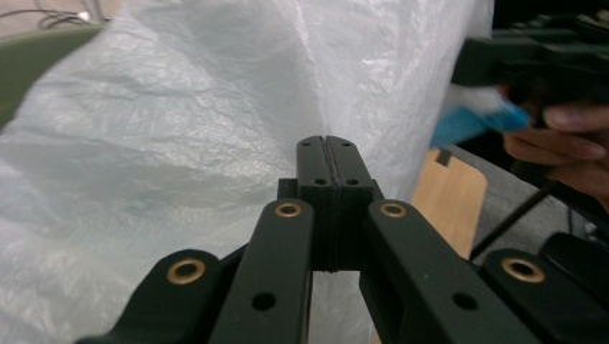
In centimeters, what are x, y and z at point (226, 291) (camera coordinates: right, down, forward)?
(-1.6, 2.4, 6.2)

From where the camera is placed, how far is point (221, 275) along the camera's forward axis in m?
0.061

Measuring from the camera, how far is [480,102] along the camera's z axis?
17.0 centimetres

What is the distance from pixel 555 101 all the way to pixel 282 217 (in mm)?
185

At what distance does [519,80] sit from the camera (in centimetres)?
15.9

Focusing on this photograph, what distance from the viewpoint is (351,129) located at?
5.75 inches

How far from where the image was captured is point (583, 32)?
0.176m

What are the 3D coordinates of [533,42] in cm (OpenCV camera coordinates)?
(11.8, -6.7, 15.9)

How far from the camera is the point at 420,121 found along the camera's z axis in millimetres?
153

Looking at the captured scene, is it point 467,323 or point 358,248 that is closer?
point 467,323

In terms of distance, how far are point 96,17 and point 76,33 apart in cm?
202.1

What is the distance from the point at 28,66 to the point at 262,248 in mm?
200

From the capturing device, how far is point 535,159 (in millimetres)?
224

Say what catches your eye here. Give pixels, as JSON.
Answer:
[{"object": "film", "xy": [180, 144]}]

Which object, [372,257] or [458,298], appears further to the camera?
[372,257]

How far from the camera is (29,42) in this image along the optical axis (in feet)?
0.566

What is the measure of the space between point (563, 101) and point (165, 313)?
0.216 m

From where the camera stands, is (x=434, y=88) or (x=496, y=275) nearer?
(x=496, y=275)
